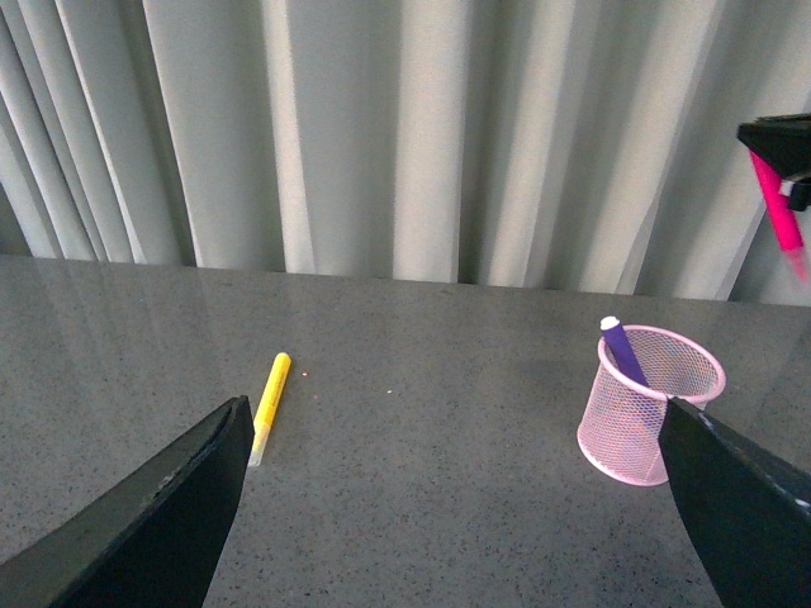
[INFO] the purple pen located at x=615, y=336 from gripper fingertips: 32 cm.
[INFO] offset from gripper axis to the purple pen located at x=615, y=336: Right 15 cm / down 14 cm.
